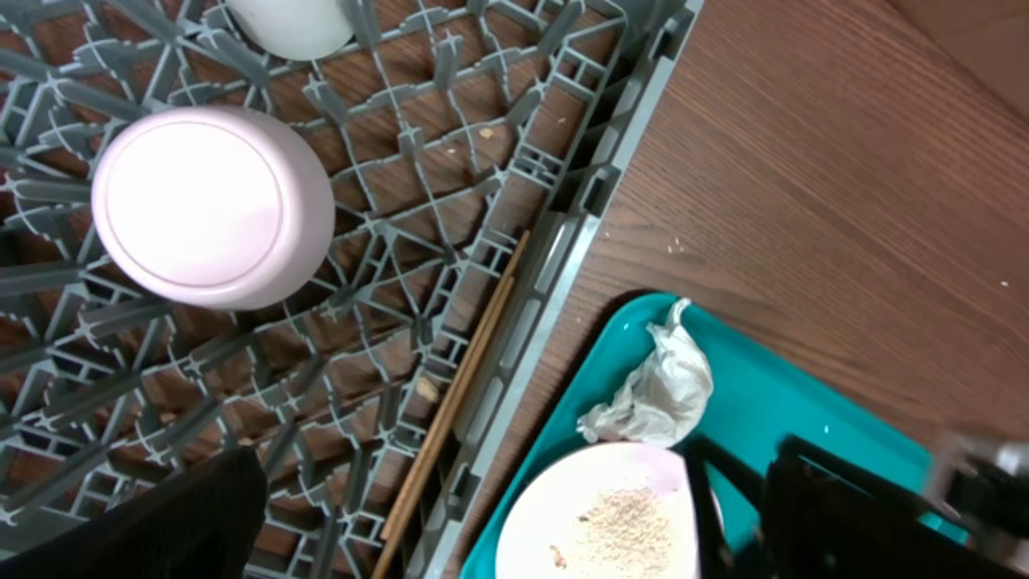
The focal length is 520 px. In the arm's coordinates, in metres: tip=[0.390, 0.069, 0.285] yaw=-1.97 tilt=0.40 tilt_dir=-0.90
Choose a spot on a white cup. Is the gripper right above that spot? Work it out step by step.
White cup: pixel (213, 190)
Going straight down, the gripper lands at: (434, 297)
Gap right in the image ≈ -0.113 m
Gap up in the image ≈ 0.065 m
Image right, in the arm's axes = (cos(yaw), sin(yaw)) = (cos(-1.97), sin(-1.97)) = (-0.389, -0.921)
Image up, in the arm's axes = (-sin(yaw), cos(yaw)) = (0.921, -0.389)
Move = gap right * image right + gap up * image up = -0.113 * (-0.389, -0.921) + 0.065 * (0.921, -0.389) = (0.104, 0.079) m
Goal = tip + move = (0.390, 0.069) + (0.104, 0.079) = (0.494, 0.148) m
Length of the move = sqrt(0.104^2 + 0.079^2) = 0.131 m
Lined up (within 0.02 m)? 0.131 >= 0.02, so no
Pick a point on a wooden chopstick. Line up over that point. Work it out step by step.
Wooden chopstick: pixel (444, 418)
Going straight down, the gripper lands at: (434, 297)
Gap right in the image ≈ 0.006 m
Gap up in the image ≈ -0.087 m
Image right, in the arm's axes = (cos(yaw), sin(yaw)) = (cos(-1.97), sin(-1.97)) = (-0.389, -0.921)
Image up, in the arm's axes = (-sin(yaw), cos(yaw)) = (0.921, -0.389)
Move = gap right * image right + gap up * image up = 0.006 * (-0.389, -0.921) + (-0.087) * (0.921, -0.389) = (-0.082, 0.028) m
Goal = tip + move = (0.390, 0.069) + (-0.082, 0.028) = (0.308, 0.097) m
Length of the move = sqrt((-0.082)^2 + 0.028^2) = 0.087 m
Lined up before the move (within 0.02 m)? 0.087 >= 0.02, so no
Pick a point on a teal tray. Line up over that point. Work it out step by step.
Teal tray: pixel (769, 402)
Going straight down, the gripper lands at: (434, 297)
Gap right in the image ≈ 0.277 m
Gap up in the image ≈ -0.094 m
Image right, in the arm's axes = (cos(yaw), sin(yaw)) = (cos(-1.97), sin(-1.97)) = (-0.389, -0.921)
Image up, in the arm's axes = (-sin(yaw), cos(yaw)) = (0.921, -0.389)
Move = gap right * image right + gap up * image up = 0.277 * (-0.389, -0.921) + (-0.094) * (0.921, -0.389) = (-0.194, -0.219) m
Goal = tip + move = (0.390, 0.069) + (-0.194, -0.219) = (0.196, -0.150) m
Length of the move = sqrt((-0.194)^2 + (-0.219)^2) = 0.293 m
Lined up before the move (within 0.02 m)? 0.293 >= 0.02, so no
